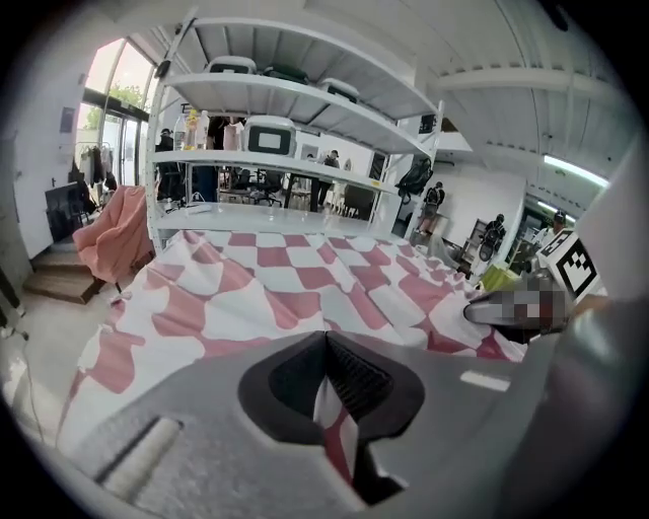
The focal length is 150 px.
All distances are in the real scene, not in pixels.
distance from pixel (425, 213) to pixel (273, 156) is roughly 478 cm
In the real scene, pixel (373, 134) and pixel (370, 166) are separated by 292 cm, point to point.
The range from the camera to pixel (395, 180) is 159 cm.
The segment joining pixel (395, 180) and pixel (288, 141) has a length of 136 cm.
